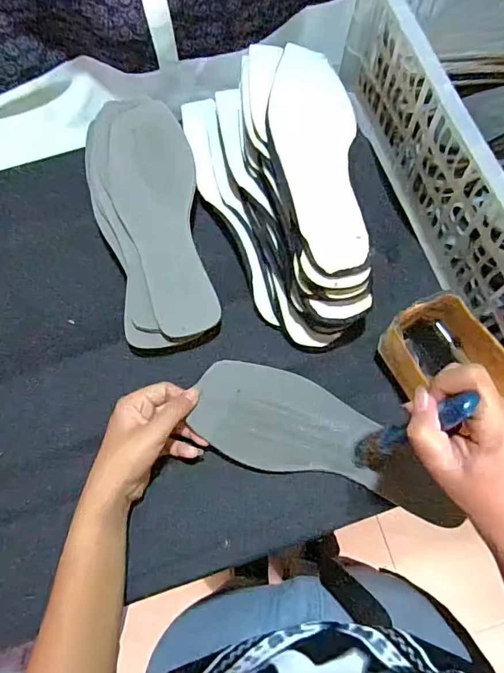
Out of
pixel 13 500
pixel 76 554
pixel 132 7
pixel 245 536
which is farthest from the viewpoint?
pixel 132 7

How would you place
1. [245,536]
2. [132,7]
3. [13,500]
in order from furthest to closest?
[132,7], [13,500], [245,536]

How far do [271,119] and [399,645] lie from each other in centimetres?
43.9

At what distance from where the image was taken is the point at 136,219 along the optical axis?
445 mm

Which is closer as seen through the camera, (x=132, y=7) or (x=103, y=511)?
(x=103, y=511)

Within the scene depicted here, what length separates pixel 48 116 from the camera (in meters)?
0.658

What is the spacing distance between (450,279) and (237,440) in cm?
25.8

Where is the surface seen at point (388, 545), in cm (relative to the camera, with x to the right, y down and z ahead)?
(36.3, 55.7, 120.7)

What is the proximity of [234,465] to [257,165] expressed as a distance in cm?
28.6

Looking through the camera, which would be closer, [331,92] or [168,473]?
[168,473]

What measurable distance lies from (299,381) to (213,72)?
1.568ft

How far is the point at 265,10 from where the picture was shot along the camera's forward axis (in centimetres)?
59.6

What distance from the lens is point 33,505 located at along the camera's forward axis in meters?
0.450

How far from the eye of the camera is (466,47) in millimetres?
455

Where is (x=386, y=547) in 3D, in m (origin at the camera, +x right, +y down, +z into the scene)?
(0.356, 0.557, 1.195)

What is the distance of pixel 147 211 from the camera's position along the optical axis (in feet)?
1.465

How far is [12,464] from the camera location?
44.9 centimetres

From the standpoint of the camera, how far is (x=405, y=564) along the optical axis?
118.6 cm

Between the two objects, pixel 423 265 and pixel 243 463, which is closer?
pixel 243 463

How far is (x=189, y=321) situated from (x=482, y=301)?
10.38 inches

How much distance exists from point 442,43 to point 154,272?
376mm

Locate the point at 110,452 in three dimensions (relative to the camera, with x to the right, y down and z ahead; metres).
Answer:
(-0.110, 0.089, 0.350)

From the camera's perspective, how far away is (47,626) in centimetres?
31.4
